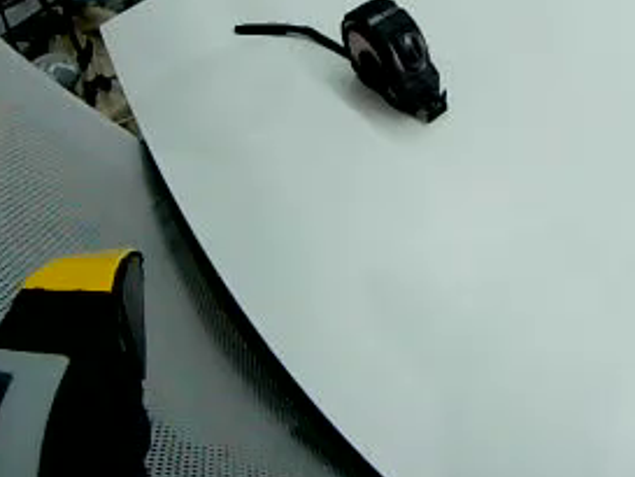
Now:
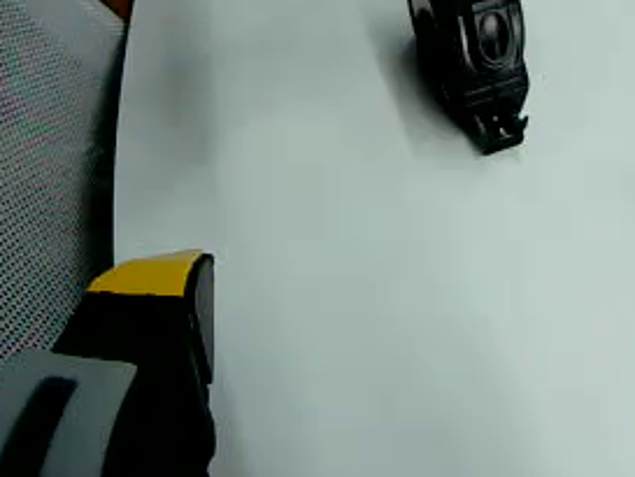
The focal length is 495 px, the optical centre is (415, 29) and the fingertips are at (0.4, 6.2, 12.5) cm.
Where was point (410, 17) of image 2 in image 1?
[349, 62]
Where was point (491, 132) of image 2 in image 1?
[427, 108]
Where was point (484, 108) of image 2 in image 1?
[419, 94]
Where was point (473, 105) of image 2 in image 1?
[413, 95]
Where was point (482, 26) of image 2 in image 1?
[404, 44]
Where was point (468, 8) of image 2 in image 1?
[393, 37]
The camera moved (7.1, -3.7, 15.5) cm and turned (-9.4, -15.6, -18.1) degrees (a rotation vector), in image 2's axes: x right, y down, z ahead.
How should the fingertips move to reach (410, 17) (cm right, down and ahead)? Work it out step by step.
In image 1: (349, 62)
Lens distortion: small
With the camera's turn undone = (349, 62) rotated by (9.4, 15.6, 18.1) degrees = (489, -19)
Parallax in x = 489 - 410 = 79 px
Pixels from centre = 489 - 415 = 74 px
Depth = (focal length * move right - pixels from centre * move ahead) / parallax = (495 * 7.1 - 74 * 15.5) / 79 = (3514.5 - 1147) / 79 = 2367.5 / 79 = 30.0 cm
Right of the camera = (x - centre x) * depth / focal length = (410 - 415) * 30.0 / 495 = -0.3 cm
Down from the camera = (y - centre y) * depth / focal length = (17 - 29) * 30.0 / 495 = -0.7 cm
Offset = (right, down, depth) - fingertips = (-0.3, -0.7, 30.0) - (0.4, 6.2, 12.5) = (-0.7, -6.9, 17.5) cm
Between the fingers? no
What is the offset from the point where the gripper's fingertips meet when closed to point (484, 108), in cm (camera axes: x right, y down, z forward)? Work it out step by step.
In image 1: (419, 94)
Lens distortion: small
With the camera's turn undone = (419, 94) rotated by (9.4, 15.6, 18.1) degrees = (546, 34)
Parallax in y = 34 - 108 = -74 px
Pixels from centre = 34 - 29 = 5 px
Depth = (focal length * move down - pixels from centre * move ahead) / parallax = (495 * (-3.7) - 5 * 15.5) / (-74) = (-1831.5 - 77.5) / (-74) = -1909 / (-74) = 25.8 cm
Right of the camera = (x - centre x) * depth / focal length = (484 - 415) * 25.8 / 495 = 3.6 cm
Down from the camera = (y - centre y) * depth / focal length = (108 - 29) * 25.8 / 495 = 4.1 cm
Offset = (right, down, depth) - fingertips = (3.6, 4.1, 25.8) - (0.4, 6.2, 12.5) = (3.2, -2.1, 13.3) cm
Between the fingers? no
